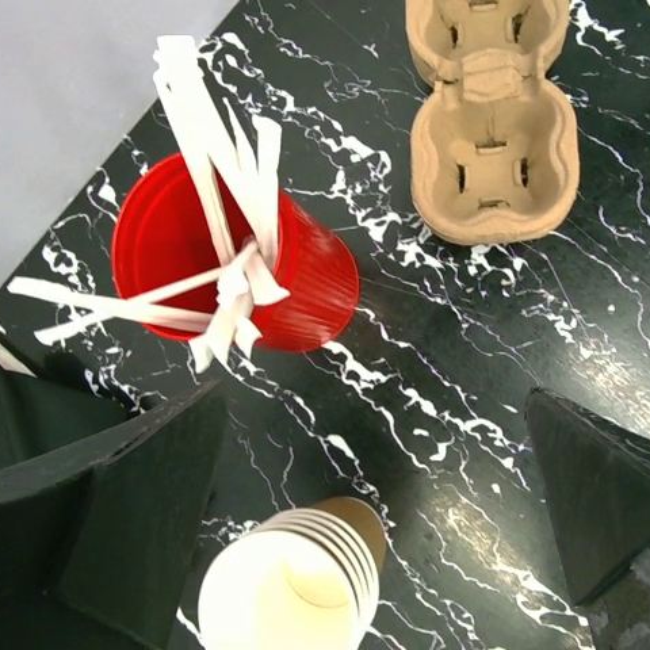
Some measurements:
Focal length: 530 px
How big is the gap between the gripper tips and the tan paper cup near (274, 589)?
A) 326 mm
B) 1018 mm
C) 185 mm
D) 576 mm
-> C)
